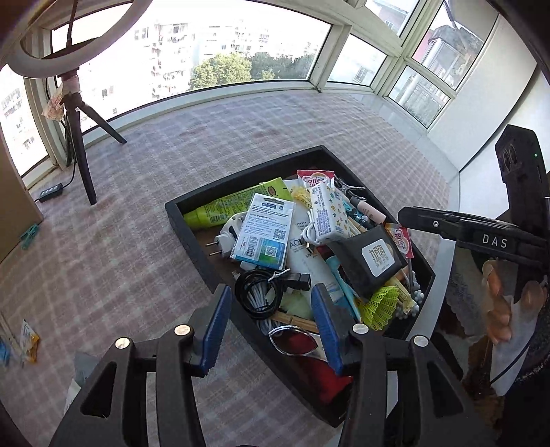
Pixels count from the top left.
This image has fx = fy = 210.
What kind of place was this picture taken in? Indoors, in a room beside large windows
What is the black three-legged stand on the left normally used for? Holding up a light or camera
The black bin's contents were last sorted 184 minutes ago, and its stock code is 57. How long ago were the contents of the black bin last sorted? They were last sorted 184 minutes ago.
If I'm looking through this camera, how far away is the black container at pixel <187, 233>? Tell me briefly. The black container at pixel <187, 233> sits about 23.1 centimeters away.
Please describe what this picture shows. A black bin full of mixed items sits on a light surface near large windows, with black gripper fingers in the foreground and another black robot gripper on the right.
